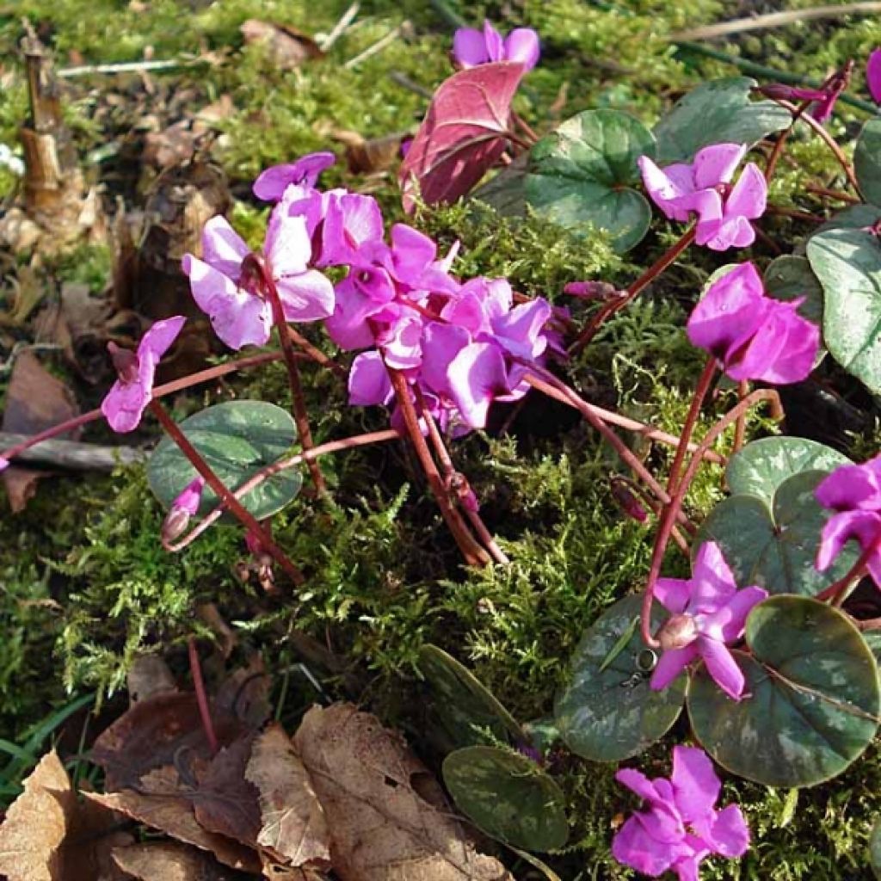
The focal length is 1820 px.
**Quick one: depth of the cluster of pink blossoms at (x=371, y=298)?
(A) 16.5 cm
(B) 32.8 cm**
B

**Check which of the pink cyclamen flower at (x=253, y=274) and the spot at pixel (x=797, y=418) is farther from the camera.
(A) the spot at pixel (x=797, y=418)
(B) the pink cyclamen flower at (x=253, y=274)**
A

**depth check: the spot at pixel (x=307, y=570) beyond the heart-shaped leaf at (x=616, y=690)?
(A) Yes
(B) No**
A

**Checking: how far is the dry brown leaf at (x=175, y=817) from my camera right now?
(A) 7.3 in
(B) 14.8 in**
B

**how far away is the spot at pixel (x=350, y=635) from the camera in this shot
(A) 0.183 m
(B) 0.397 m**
B

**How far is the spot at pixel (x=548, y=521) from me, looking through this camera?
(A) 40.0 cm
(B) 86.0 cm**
A

